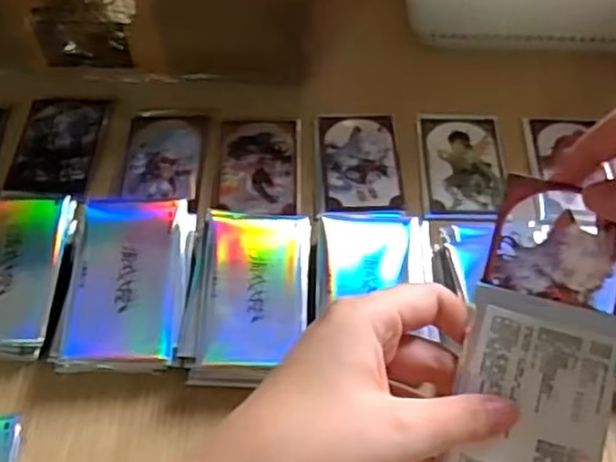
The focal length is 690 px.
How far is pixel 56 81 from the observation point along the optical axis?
53.3 centimetres

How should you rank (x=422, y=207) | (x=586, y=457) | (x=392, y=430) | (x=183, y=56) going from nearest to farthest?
(x=392, y=430) → (x=586, y=457) → (x=422, y=207) → (x=183, y=56)

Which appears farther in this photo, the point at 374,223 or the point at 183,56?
the point at 183,56

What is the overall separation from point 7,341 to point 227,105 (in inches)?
8.93

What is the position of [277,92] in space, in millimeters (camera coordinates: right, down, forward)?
(-23, -105, 529)

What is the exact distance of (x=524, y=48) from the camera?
578mm

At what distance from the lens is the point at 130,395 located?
15.35 inches

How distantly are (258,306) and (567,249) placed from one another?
0.18m

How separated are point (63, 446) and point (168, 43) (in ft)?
0.93

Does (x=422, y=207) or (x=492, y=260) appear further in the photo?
(x=422, y=207)

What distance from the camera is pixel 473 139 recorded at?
0.50 meters

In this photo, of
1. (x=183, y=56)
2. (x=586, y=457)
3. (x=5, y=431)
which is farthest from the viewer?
(x=183, y=56)

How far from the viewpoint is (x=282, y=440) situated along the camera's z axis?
223 millimetres

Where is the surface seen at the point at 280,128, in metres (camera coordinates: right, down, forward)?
(-0.020, -0.075, 0.502)

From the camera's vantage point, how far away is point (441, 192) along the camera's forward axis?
0.47m

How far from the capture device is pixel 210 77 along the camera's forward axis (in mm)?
536

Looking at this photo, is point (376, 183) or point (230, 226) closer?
point (230, 226)

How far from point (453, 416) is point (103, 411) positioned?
21.8cm

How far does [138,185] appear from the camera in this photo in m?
0.47

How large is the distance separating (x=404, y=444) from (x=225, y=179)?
0.920 ft

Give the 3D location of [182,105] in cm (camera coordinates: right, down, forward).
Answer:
(-9.3, -9.4, 52.0)

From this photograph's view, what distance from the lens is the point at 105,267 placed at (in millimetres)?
401
